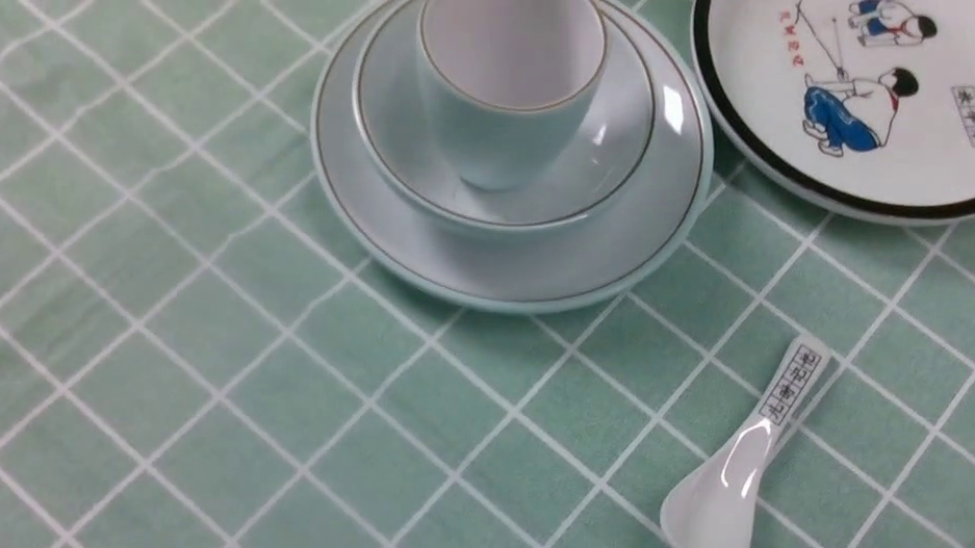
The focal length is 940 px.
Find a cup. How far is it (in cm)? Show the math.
Position in the image: (512, 53)
Edge pixels: (419, 95), (593, 95)
Size in the image = 593 − 419 = 174 px
Real size ≈ 6.6 cm
Depth = focal length × real size ÷ size in the image = 940 × 6.6 ÷ 174 = 35.7 cm
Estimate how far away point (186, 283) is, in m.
0.409
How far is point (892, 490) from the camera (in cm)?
40.8
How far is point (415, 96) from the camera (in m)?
0.424
